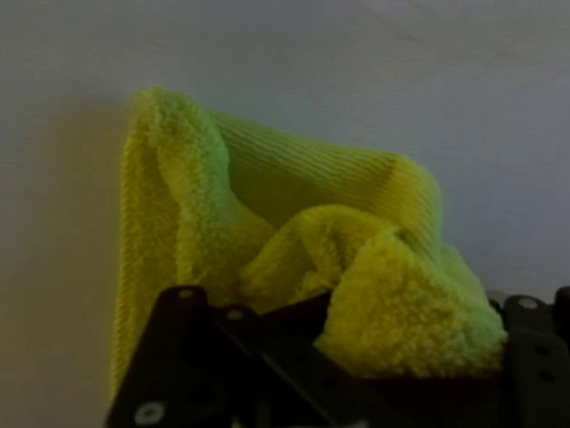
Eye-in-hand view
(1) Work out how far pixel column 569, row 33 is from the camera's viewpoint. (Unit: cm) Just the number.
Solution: 14.3
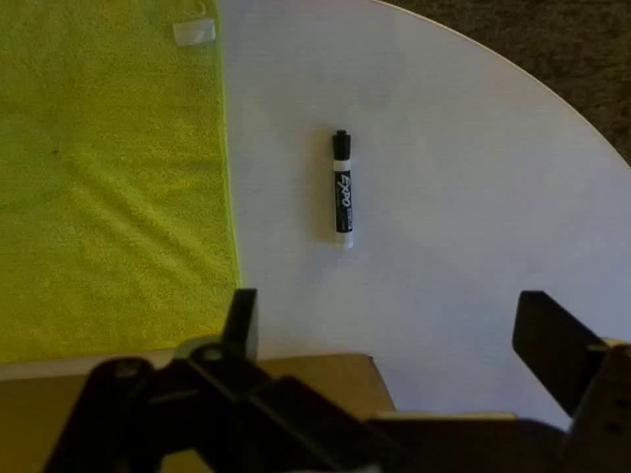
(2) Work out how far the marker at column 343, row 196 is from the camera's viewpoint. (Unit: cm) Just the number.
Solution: 49.3
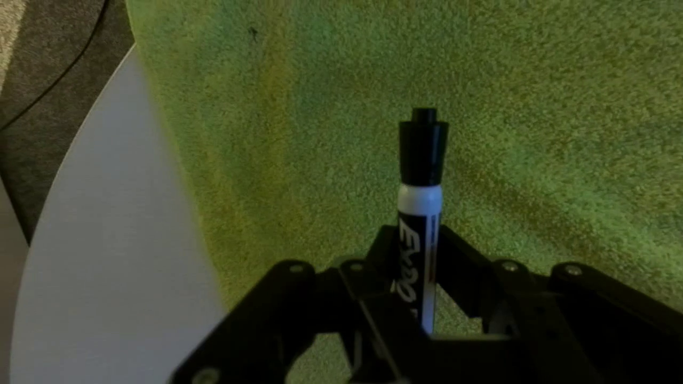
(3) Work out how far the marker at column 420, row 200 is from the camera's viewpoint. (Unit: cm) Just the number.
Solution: 14.2
